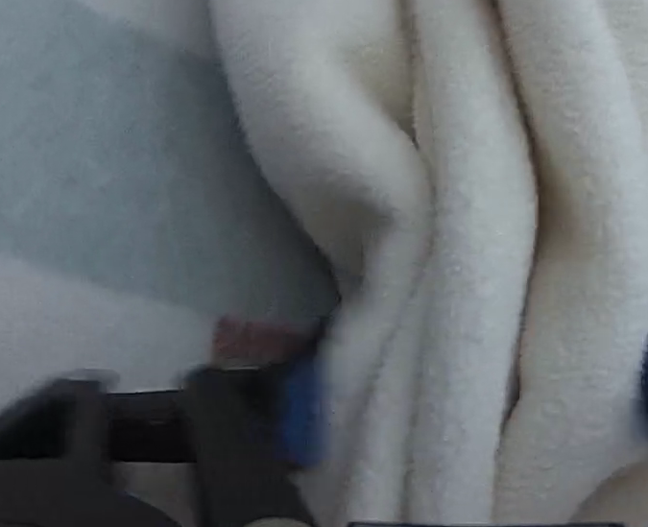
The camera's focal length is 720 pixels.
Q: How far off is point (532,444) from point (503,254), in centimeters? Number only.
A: 3.3
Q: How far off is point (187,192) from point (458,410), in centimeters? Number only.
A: 8.0
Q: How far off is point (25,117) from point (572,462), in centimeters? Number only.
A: 12.6
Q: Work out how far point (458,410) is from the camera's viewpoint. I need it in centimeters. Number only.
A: 11.4
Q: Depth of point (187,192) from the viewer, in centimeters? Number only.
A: 16.0
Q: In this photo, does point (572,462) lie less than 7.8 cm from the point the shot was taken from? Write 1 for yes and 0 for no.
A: 0
